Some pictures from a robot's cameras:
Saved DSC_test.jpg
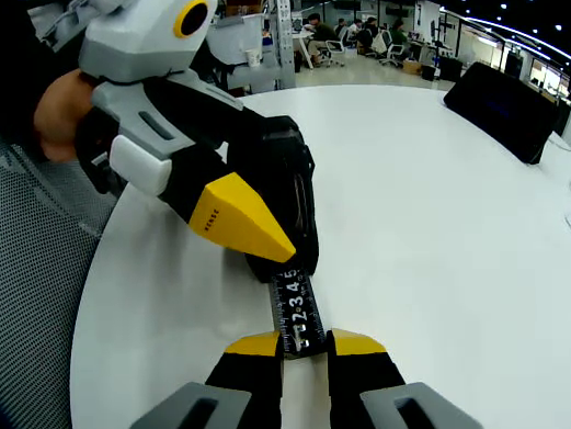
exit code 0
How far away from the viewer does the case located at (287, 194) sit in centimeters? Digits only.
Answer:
11.6
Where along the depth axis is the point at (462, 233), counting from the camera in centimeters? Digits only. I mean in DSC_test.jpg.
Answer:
15.1
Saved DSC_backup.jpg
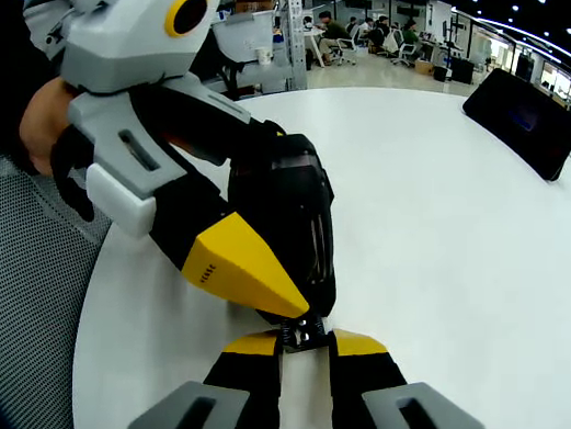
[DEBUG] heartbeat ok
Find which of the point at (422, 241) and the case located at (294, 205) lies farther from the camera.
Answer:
point at (422, 241)
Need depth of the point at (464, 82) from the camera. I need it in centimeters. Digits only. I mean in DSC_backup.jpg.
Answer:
301.2
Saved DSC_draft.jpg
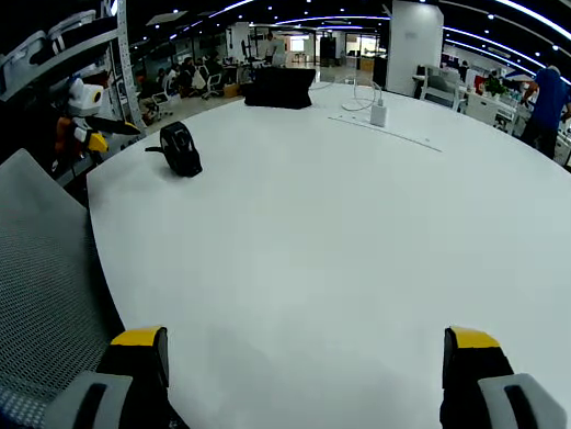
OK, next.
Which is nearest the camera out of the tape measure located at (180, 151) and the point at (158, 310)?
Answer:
point at (158, 310)
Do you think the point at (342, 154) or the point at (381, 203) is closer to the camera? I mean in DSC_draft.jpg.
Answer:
point at (381, 203)
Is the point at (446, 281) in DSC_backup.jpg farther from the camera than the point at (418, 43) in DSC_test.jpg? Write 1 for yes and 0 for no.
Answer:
0
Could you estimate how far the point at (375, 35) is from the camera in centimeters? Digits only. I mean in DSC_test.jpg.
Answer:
366.1
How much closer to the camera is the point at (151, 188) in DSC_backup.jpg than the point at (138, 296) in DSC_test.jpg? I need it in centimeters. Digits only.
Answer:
7.4
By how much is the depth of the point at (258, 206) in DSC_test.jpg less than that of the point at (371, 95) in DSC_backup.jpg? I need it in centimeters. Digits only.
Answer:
25.9
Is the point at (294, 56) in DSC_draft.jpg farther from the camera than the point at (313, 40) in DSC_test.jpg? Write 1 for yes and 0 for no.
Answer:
1
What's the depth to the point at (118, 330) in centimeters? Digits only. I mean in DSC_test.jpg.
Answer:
12.6
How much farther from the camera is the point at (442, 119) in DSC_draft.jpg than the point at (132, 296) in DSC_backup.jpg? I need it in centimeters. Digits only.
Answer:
46.7
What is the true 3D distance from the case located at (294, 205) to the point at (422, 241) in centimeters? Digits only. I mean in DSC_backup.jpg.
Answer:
11.9
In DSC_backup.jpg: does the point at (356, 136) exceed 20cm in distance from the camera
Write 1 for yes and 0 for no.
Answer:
1
